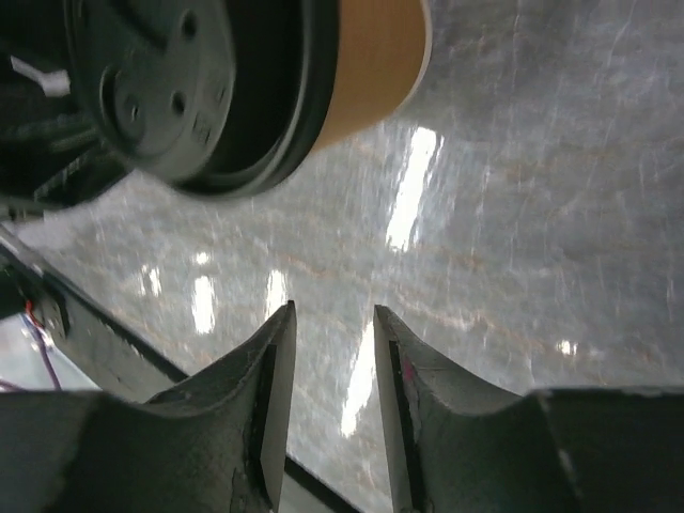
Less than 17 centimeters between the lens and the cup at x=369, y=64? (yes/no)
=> yes
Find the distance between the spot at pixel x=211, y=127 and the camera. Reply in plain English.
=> The camera sees the spot at pixel x=211, y=127 at a depth of 9.2 centimeters.
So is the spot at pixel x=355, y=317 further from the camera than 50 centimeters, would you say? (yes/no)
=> no
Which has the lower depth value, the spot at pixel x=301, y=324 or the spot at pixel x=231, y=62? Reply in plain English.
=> Of the spot at pixel x=301, y=324 and the spot at pixel x=231, y=62, the lower depth value goes to the spot at pixel x=231, y=62.
